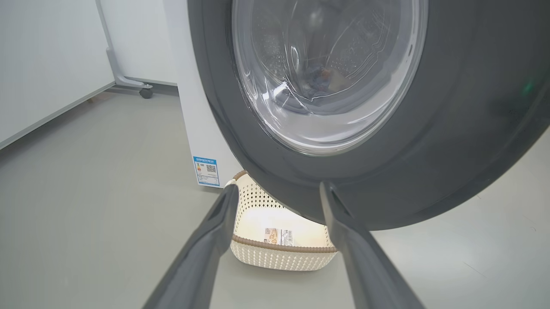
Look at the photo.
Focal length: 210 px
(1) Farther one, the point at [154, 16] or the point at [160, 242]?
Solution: The point at [154, 16] lies farther out.
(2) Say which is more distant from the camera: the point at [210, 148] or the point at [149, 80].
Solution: Probably the point at [149, 80].
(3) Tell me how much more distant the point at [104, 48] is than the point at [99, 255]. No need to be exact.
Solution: Looks like 0.44 metres.
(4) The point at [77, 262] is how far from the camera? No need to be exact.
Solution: It's about 0.40 metres away.
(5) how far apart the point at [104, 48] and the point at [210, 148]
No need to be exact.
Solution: That's roughly 0.81 metres.
